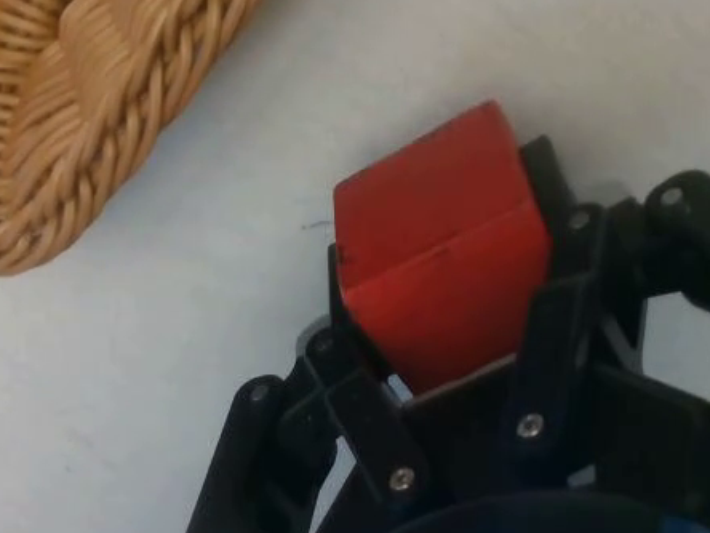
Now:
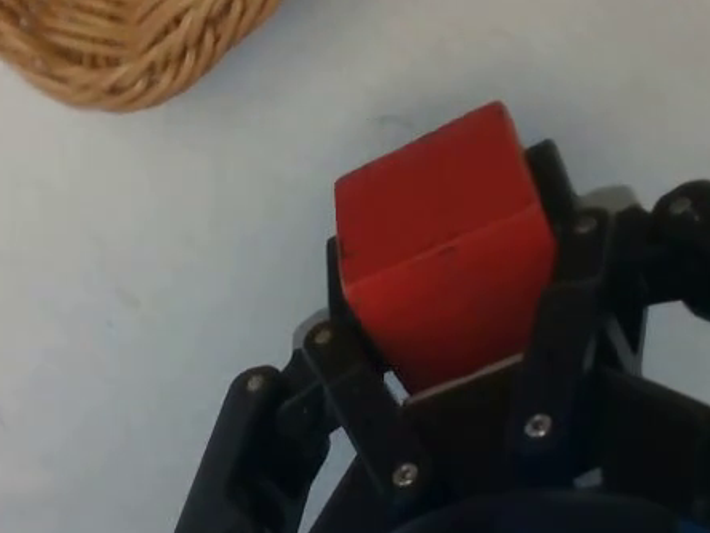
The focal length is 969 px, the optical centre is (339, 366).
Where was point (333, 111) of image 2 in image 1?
[264, 219]
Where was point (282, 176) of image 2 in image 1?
[222, 293]
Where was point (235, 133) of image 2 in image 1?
[163, 256]
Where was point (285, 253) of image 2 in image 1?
[241, 371]
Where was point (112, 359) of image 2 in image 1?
[78, 501]
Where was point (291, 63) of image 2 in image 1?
[209, 176]
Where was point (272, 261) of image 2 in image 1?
[229, 380]
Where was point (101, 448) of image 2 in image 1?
out of view
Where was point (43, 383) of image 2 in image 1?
out of view
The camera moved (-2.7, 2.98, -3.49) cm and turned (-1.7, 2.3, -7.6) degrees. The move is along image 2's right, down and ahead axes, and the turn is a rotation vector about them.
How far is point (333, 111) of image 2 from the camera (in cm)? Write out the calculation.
In image 1: (264, 219)
Lens distortion: small
Corrected for the turn = (264, 219) rotated by (1.7, -2.3, 7.6) degrees = (247, 178)
Disparity in x = 247 - 333 = -86 px
Pixels from centre = 247 - 339 = -92 px
Depth = (focal length * move right - pixels from centre * move ahead) / disparity = (969 * (-2.7) - (-92) * (-3.49)) / (-86) = (-2616.3 - 321.08) / (-86) = -2937.38 / (-86) = 34.2 cm
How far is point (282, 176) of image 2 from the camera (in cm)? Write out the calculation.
In image 1: (222, 293)
Lens distortion: small
Corrected for the turn = (222, 293) rotated by (1.7, -2.3, 7.6) degrees = (195, 246)
Disparity in x = 195 - 282 = -87 px
Pixels from centre = 195 - 339 = -144 px
Depth = (focal length * move right - pixels from centre * move ahead) / disparity = (969 * (-2.7) - (-144) * (-3.49)) / (-87) = (-2616.3 - 502.56) / (-87) = -3118.86 / (-87) = 35.8 cm
